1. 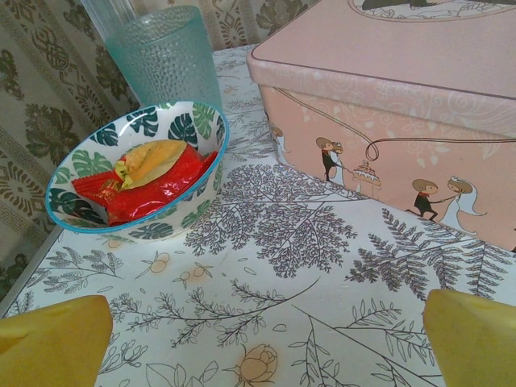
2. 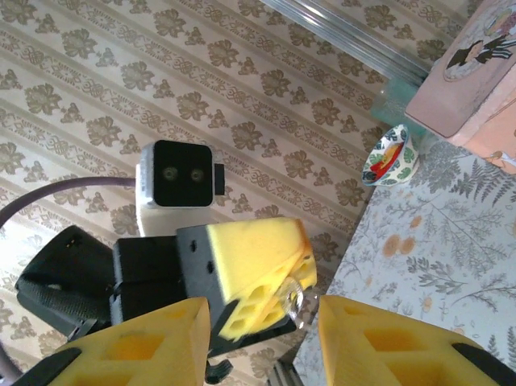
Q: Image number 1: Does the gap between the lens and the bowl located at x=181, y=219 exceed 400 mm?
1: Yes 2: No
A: 2
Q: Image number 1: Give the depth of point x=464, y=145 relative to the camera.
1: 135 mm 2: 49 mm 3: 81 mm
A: 1
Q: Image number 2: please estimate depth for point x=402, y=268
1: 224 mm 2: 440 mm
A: 2
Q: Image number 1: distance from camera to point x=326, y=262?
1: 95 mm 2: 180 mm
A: 2
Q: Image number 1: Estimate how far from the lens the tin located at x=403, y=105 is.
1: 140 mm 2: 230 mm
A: 1
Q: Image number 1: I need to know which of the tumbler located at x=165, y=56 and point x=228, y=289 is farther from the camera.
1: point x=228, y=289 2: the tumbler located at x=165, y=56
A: 2
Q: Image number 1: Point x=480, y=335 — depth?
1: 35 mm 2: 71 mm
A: 2
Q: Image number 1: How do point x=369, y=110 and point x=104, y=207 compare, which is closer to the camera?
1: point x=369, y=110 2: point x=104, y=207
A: 1
